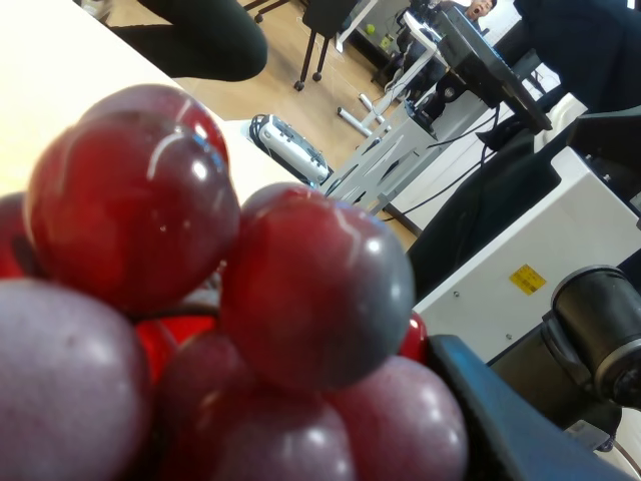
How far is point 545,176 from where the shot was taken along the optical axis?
92.8 cm

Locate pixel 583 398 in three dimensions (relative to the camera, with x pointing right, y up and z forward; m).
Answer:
(0.180, -0.108, 0.426)

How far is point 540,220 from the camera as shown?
0.73m

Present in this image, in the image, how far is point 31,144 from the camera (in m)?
0.42

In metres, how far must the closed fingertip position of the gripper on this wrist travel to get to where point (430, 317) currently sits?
0.71

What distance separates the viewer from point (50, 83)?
49.2 centimetres

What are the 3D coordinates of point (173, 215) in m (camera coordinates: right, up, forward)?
(-0.018, 0.003, 0.073)

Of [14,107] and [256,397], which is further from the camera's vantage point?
[14,107]

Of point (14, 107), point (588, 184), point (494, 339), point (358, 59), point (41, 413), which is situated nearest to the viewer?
point (41, 413)

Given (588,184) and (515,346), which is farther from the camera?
(588,184)

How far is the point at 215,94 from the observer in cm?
246.9

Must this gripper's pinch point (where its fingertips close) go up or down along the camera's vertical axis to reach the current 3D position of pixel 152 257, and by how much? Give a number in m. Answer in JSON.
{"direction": "up", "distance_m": 0.026}

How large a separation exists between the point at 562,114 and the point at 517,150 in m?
0.10

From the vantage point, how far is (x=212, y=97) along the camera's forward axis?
2427 millimetres

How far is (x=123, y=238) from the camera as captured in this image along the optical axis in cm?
7.2

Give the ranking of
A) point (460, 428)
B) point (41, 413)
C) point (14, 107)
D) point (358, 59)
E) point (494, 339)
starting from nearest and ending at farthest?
point (41, 413) → point (460, 428) → point (14, 107) → point (494, 339) → point (358, 59)

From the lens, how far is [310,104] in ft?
10.78

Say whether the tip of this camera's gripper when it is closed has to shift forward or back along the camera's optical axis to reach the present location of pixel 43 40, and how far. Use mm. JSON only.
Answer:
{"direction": "forward", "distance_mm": 410}

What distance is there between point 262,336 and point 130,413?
0.02m

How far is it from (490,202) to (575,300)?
1.968 ft

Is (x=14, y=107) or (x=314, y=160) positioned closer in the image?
(x=14, y=107)

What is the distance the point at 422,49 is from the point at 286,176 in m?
3.24

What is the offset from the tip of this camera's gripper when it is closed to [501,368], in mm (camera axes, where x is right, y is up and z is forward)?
(136, -71, 361)

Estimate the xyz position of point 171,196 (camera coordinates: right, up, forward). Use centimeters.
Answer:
(-1.8, 0.5, 7.3)

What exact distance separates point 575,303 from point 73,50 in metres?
0.47

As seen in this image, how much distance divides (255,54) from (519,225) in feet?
2.61

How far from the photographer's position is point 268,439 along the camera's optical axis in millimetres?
70
